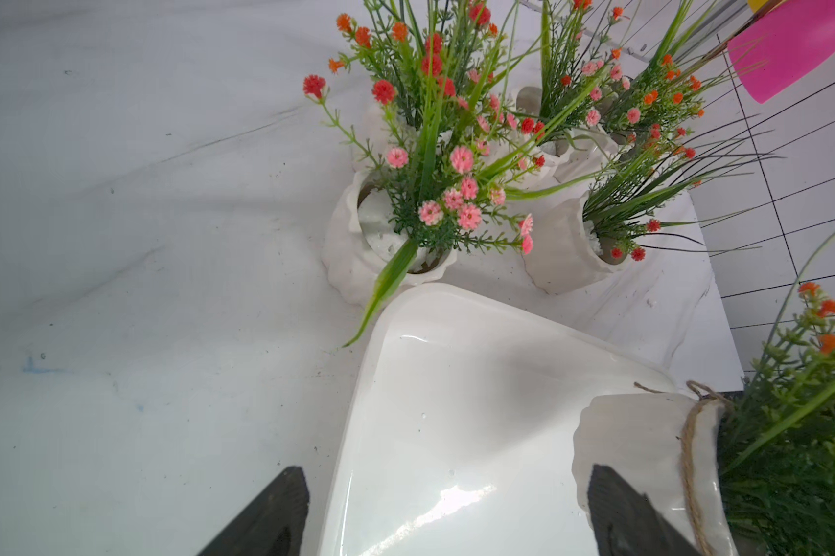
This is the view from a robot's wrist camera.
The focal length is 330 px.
### Along the viewing direction, how far away is the pot at (354, 263)? Reply in plain English.
The distance between the lens and the pot at (354, 263) is 21.5 centimeters.

### sideways + vertical offset from gripper axis to the pot at (354, 263)
Reply in plain English.
Before approaching the pot at (354, 263), the arm must first move 5.5 centimeters to the left and 0.8 centimeters up.

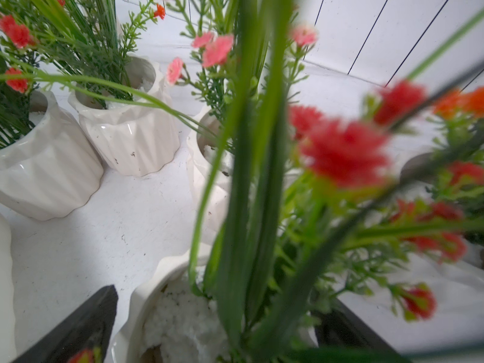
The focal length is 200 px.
### Along the viewing direction, how far away is the potted gypsophila at (20, 150)? Reply in plain English.
The distance between the lens and the potted gypsophila at (20, 150) is 14.7 centimeters.

### sideways + vertical offset from gripper axis to the potted gypsophila at (20, 150)
Reply in plain English.
Before approaching the potted gypsophila at (20, 150), the arm must first move 14.1 centimeters to the left and 4.1 centimeters up.

